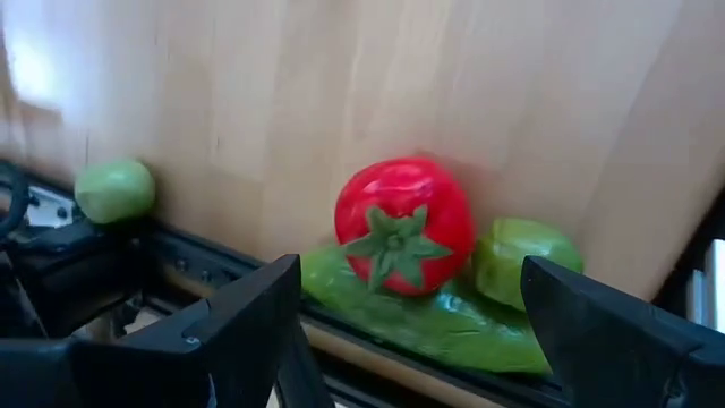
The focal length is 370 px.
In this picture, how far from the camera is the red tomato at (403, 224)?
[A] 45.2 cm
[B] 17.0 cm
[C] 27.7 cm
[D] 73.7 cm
B

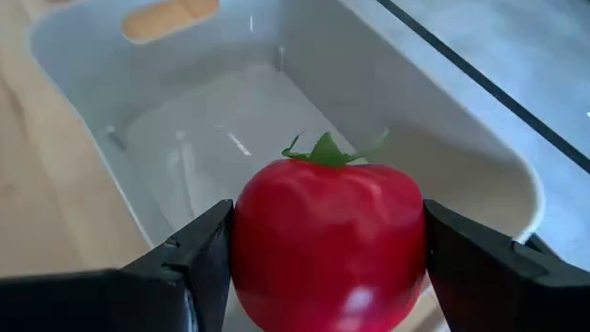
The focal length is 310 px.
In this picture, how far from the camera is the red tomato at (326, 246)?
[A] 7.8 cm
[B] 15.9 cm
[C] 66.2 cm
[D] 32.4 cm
A

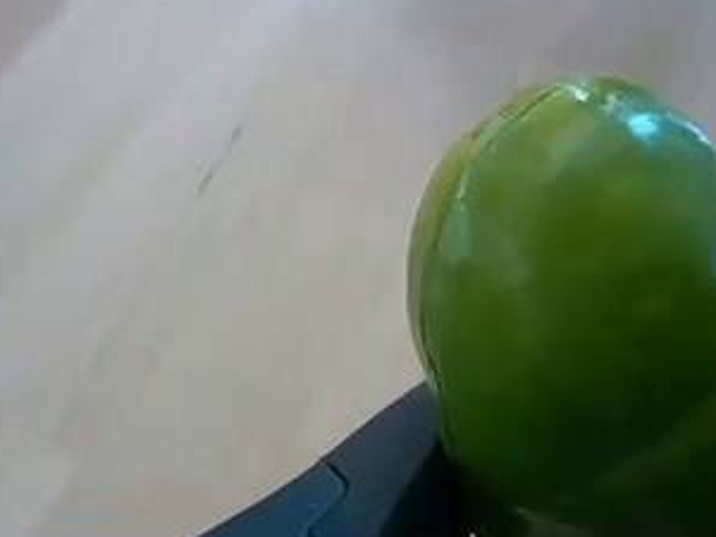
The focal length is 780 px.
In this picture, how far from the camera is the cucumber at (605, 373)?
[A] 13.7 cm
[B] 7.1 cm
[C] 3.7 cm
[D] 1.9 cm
B

